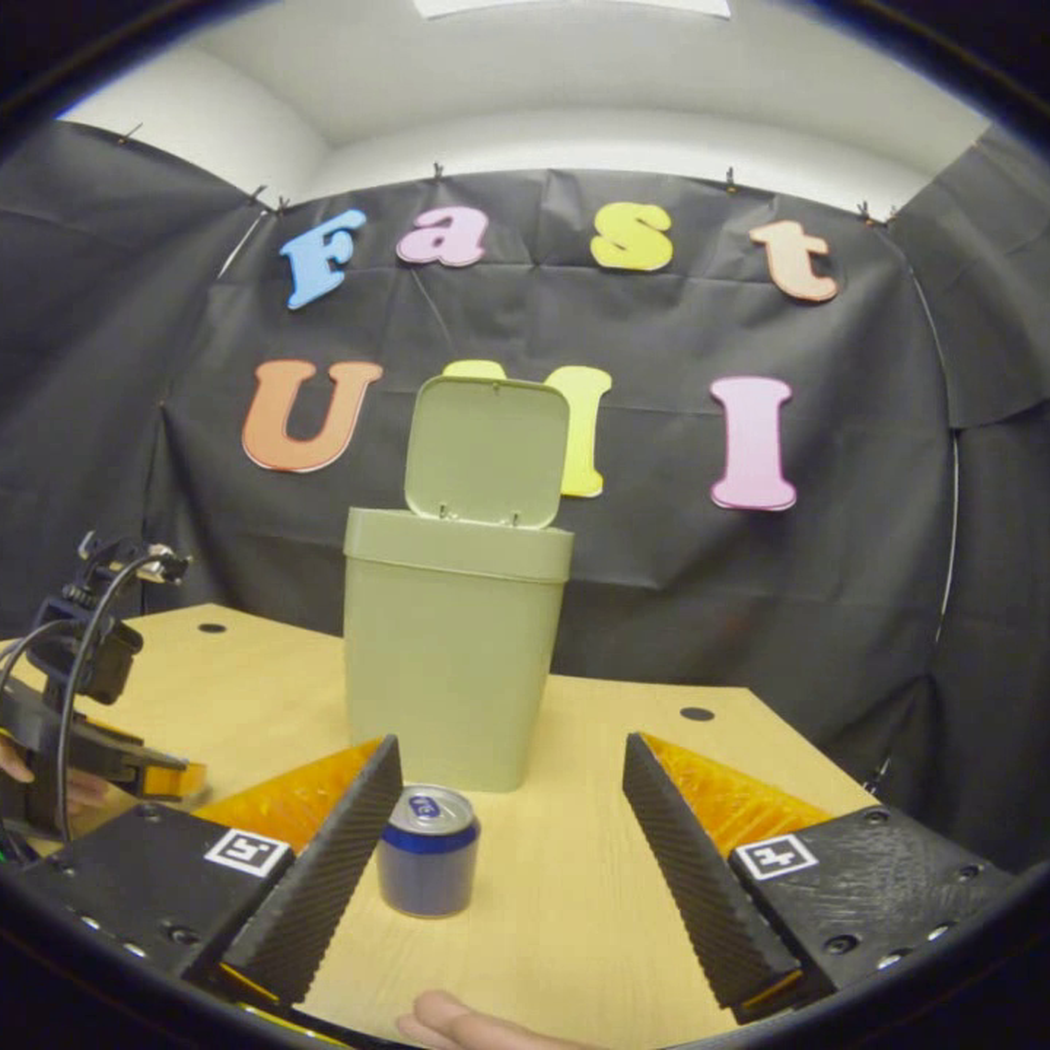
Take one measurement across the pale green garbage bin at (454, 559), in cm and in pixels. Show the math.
Actual size ≈ 18.6 cm
Edges: (347, 564), (561, 595)
Size in pixels = √((561 − 347)² + (595 − 564)²) = 216 px
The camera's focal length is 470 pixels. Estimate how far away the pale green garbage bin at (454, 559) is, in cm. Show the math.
Distance = focal length × actual size / size in pixels = 470 × 18.6 / 216 = 40.5 cm
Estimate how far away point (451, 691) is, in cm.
38.9
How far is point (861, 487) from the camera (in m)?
0.732
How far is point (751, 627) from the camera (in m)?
0.794
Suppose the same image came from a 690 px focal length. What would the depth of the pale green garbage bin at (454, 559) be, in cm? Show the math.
Distance = focal length × actual size / size in pixels = 690 × 18.6 / 216 = 59.4 cm
